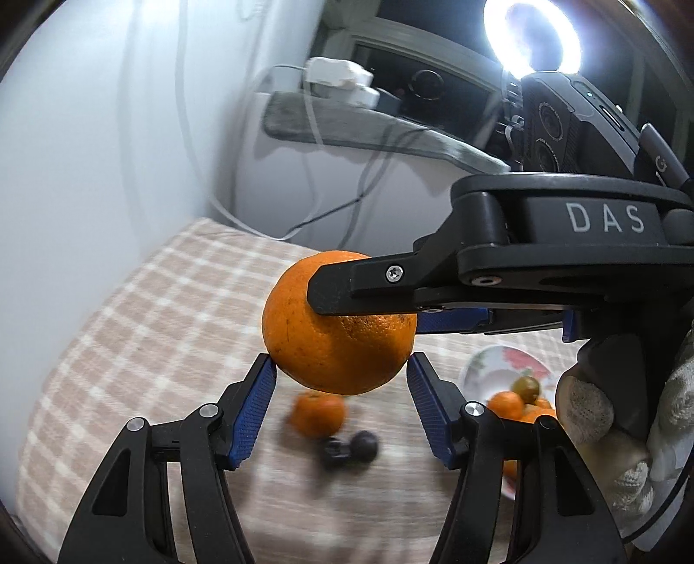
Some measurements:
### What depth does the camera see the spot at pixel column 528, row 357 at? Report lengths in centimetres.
24.9 cm

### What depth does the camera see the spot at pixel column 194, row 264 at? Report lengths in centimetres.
27.8 cm

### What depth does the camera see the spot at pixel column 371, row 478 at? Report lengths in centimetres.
15.5 cm

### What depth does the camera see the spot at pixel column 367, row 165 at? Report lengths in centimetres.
41.4 cm

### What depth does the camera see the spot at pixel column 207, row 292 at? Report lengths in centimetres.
25.3 cm

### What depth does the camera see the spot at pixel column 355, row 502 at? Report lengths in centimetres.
13.9 cm

